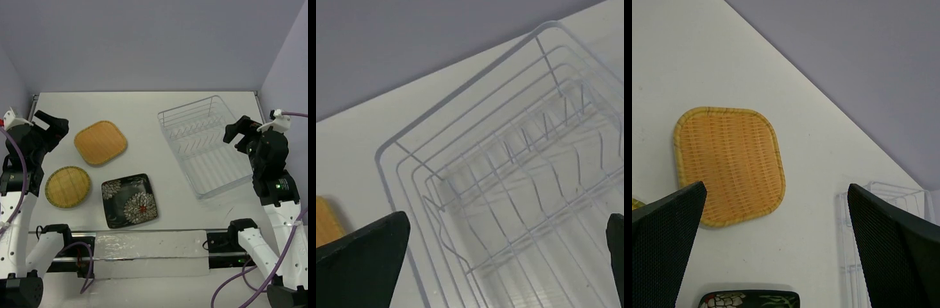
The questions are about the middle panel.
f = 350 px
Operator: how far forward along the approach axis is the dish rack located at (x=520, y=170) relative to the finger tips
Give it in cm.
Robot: 25.0 cm
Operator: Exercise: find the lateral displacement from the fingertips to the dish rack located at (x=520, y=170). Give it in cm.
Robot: 0.5 cm to the right
